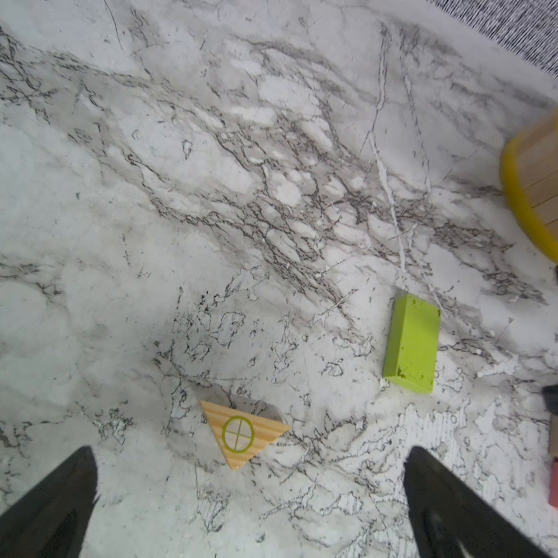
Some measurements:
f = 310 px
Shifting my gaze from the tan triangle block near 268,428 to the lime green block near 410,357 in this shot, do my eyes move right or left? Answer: right
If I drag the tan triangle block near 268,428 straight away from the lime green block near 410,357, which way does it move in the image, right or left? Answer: left
